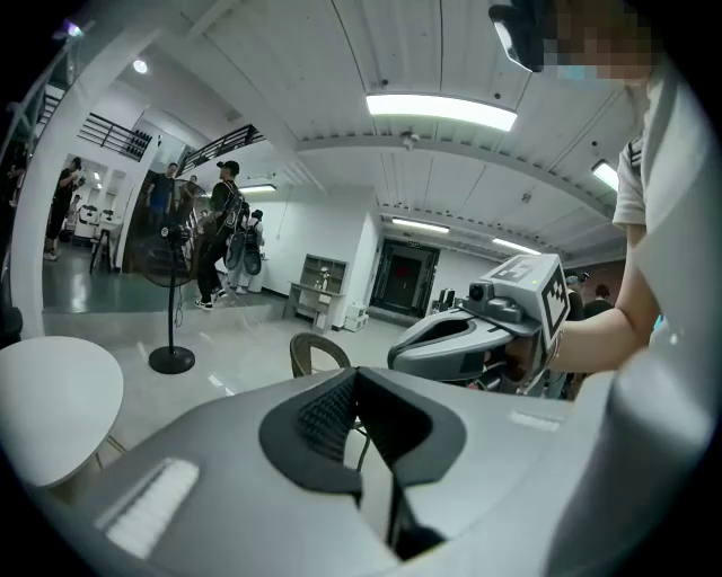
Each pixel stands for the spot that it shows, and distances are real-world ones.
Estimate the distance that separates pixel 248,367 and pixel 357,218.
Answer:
Around 2.97 m, point to point.
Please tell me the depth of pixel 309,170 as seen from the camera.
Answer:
2.64 m.
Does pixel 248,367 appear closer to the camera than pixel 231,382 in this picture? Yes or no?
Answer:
No.
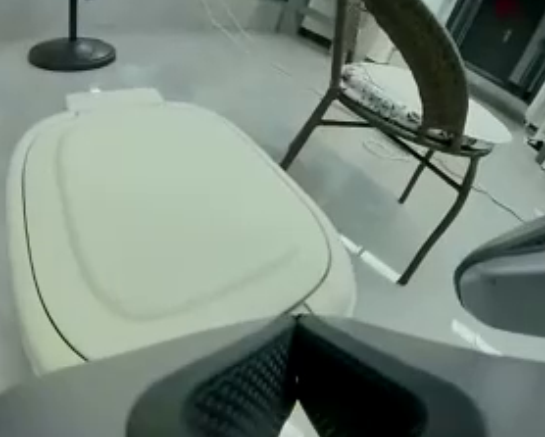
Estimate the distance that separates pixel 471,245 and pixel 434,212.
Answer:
Around 0.19 m, point to point.
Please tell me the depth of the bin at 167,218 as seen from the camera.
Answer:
0.19 m.
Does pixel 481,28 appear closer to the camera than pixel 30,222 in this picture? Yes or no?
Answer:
No.
